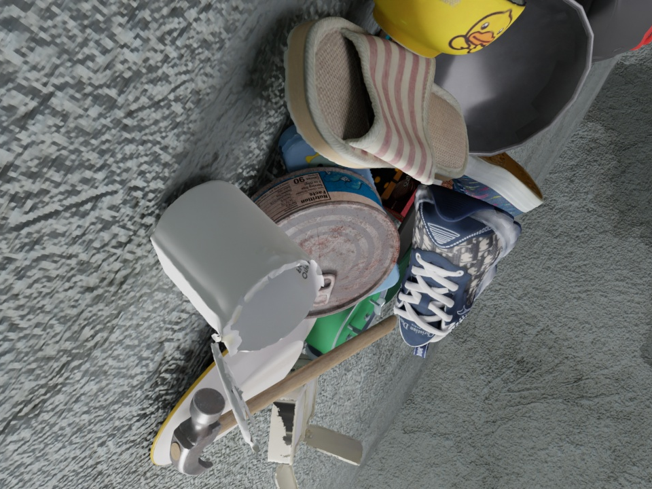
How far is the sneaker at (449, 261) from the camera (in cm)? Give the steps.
Edge pixels: (474, 198), (416, 354)
True span parallel to the image plane ≈ 16.8 cm
Span in the image = sqrt((474 - 416)^2 + (354 - 198)^2) = 166 px
Focal length ≈ 620 px
Depth = focal length * true span / span in the image = 620 * 16.8 / 166 = 62.7 cm
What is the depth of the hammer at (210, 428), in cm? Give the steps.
Edge pixels: (181, 473), (391, 315)
True span parallel to the image plane ≈ 27.0 cm
Span in the image = sqrt((391 - 181)^2 + (473 - 315)^2) = 263 px
Depth = focal length * true span / span in the image = 620 * 27.0 / 263 = 63.7 cm
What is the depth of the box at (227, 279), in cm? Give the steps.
Edge pixels: (191, 188), (282, 339)
True span parallel to the image plane ≈ 11.1 cm
Span in the image = sqrt((282 - 191)^2 + (339 - 188)^2) = 176 px
Depth = focal length * true span / span in the image = 620 * 11.1 / 176 = 39.1 cm
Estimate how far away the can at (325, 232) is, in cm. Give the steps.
Edge pixels: (292, 171), (355, 304)
True span parallel to the image plane ≈ 11.9 cm
Span in the image = sqrt((355 - 292)^2 + (304 - 171)^2) = 147 px
Depth = focal length * true span / span in the image = 620 * 11.9 / 147 = 50.2 cm
